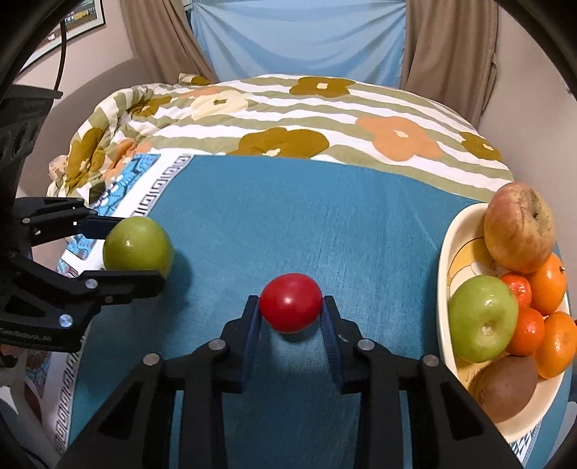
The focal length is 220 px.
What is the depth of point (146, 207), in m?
0.202
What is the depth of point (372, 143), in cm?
53.3
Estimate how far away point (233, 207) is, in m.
0.191
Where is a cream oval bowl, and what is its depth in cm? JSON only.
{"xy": [442, 289], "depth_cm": 10.2}
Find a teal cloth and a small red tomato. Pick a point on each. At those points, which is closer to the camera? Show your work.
Teal cloth: pixel (325, 224), depth ≈ 17.4 cm
Small red tomato: pixel (290, 301), depth ≈ 10.5 cm
Compare the depths: 10.5 < 17.4
Answer: small red tomato
